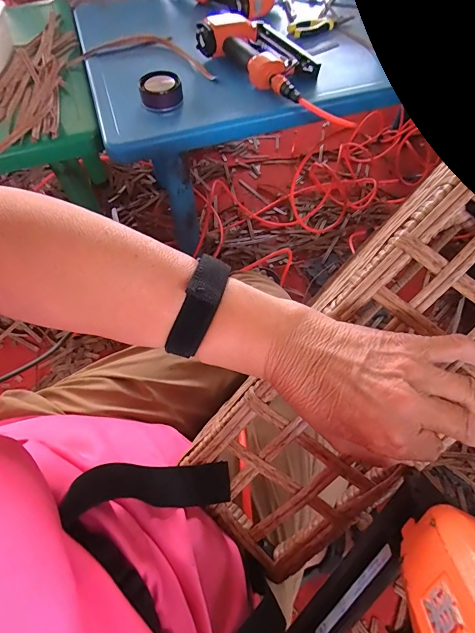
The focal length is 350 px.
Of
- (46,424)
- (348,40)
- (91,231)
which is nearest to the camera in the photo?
(91,231)

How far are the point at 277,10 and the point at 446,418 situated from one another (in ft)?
3.363

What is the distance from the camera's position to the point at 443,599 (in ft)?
0.492

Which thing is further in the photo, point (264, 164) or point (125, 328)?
point (264, 164)

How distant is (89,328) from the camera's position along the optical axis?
23.2 cm

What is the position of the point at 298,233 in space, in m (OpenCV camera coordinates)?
(0.194, -0.267, 1.109)

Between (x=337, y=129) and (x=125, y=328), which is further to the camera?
(x=337, y=129)

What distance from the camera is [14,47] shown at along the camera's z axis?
70.7 cm

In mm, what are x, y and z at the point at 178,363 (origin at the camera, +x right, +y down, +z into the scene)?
(-71, 57, 419)

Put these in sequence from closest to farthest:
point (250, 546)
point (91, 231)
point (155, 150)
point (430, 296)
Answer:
1. point (91, 231)
2. point (430, 296)
3. point (250, 546)
4. point (155, 150)

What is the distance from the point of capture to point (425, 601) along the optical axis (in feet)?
0.517

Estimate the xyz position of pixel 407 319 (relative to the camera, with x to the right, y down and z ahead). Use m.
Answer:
(0.122, 0.002, 0.248)

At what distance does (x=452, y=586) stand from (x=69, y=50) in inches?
39.85

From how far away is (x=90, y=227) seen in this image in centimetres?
21.5

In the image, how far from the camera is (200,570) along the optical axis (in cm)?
25.8

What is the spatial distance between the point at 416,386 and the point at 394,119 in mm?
1438

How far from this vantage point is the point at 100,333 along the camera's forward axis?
23.5cm

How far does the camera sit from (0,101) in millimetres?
634

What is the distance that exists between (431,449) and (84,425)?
297mm

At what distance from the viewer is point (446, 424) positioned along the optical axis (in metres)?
0.201

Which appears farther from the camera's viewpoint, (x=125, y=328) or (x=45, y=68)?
(x=45, y=68)

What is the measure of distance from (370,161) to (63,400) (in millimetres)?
1293

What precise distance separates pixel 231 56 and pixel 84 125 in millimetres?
313
